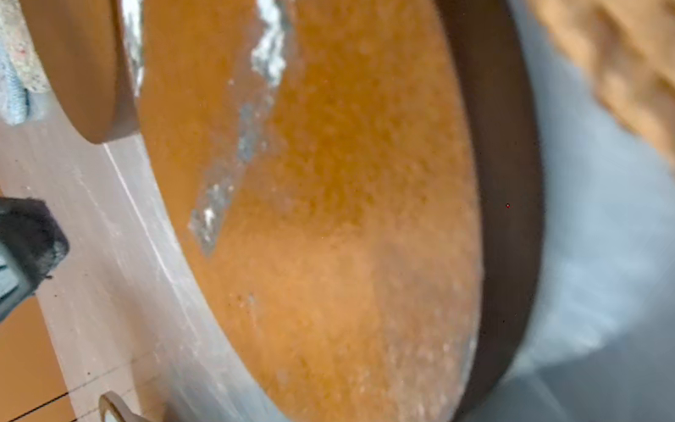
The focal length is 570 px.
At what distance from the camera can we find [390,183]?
0.237 feet

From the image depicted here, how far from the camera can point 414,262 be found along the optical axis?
74 millimetres

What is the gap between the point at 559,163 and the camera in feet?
0.203

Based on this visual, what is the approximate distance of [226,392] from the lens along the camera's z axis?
20.0 cm

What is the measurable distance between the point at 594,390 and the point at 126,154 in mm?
181

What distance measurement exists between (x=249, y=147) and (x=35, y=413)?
75.2 cm

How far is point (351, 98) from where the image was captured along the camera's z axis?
0.073m

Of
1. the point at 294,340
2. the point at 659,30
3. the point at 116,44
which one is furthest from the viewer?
the point at 116,44

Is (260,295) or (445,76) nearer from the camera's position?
(445,76)

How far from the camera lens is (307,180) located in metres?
0.088

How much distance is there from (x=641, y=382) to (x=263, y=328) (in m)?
0.075

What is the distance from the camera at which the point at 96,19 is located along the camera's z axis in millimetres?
151

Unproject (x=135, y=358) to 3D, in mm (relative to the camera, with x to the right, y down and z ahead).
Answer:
(-94, 65, 312)

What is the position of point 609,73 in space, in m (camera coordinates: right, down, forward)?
(0.025, -0.012, 0.047)

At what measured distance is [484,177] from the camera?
0.061 meters

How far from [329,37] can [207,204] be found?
0.191ft

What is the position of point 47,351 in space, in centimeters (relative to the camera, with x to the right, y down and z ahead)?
(-31.3, 14.1, 73.4)

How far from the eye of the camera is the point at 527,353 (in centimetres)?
7.7

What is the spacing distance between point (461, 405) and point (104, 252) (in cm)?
25.1

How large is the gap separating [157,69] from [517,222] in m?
0.085

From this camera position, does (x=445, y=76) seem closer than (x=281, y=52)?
Yes

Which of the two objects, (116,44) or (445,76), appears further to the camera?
(116,44)

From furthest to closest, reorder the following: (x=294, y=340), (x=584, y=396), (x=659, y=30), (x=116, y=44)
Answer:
(x=116, y=44) → (x=294, y=340) → (x=584, y=396) → (x=659, y=30)
